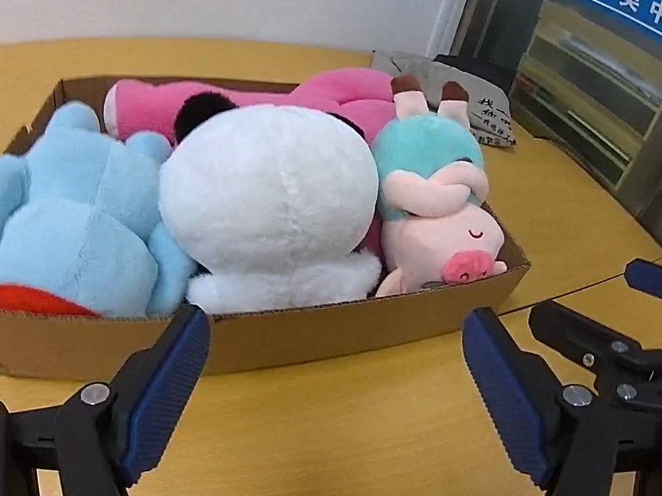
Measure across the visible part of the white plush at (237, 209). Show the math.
True span ≈ 15.4 cm
Edges: (162, 216), (376, 197)
Apparent span = √((376 - 162)² + (216 - 197)²) = 215 px
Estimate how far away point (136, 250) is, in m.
0.255
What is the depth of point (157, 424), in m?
0.076
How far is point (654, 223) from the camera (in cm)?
65.2
